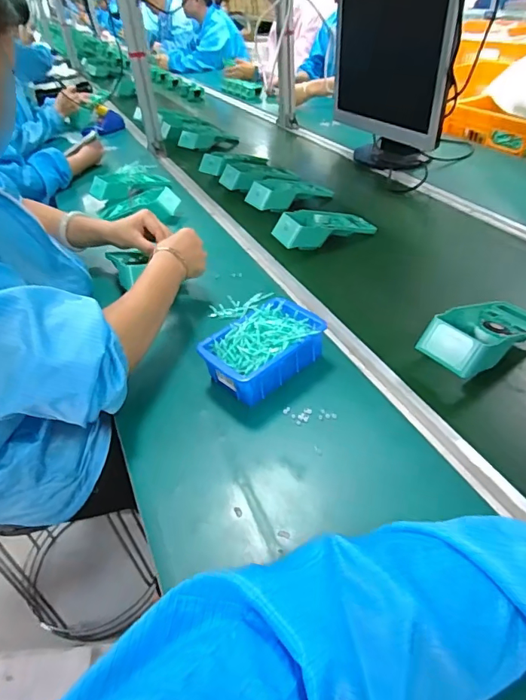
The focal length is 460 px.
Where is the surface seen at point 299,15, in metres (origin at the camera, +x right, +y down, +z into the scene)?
(0.166, -1.522, 2.093)

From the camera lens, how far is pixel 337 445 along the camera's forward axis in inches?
19.59

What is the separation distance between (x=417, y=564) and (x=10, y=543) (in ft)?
3.801

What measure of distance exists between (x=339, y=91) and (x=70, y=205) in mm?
784

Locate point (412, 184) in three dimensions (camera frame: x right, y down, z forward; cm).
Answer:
(34.0, -37.6, 104.6)

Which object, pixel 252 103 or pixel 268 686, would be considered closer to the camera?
pixel 268 686

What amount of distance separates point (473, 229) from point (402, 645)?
82.5cm

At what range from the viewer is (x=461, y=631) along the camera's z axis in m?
0.277

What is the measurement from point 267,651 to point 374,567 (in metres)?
0.084

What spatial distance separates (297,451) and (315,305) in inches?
10.78

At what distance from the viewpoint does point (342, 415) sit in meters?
0.530

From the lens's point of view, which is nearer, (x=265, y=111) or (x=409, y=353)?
(x=409, y=353)

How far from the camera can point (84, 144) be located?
132.7cm

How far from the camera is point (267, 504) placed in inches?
17.97

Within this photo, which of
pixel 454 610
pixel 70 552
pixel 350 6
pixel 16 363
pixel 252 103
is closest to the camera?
pixel 454 610

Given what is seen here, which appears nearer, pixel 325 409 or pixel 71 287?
pixel 325 409

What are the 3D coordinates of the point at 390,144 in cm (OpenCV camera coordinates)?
(33.8, -54.4, 122.0)

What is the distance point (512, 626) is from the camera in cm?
28.7

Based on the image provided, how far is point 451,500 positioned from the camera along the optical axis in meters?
0.440

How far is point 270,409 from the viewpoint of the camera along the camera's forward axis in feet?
1.812

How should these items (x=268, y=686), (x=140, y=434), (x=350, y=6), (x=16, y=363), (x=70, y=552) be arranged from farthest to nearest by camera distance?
1. (x=70, y=552)
2. (x=350, y=6)
3. (x=140, y=434)
4. (x=16, y=363)
5. (x=268, y=686)

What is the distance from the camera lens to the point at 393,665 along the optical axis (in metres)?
0.254

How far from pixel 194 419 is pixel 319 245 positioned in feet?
1.491
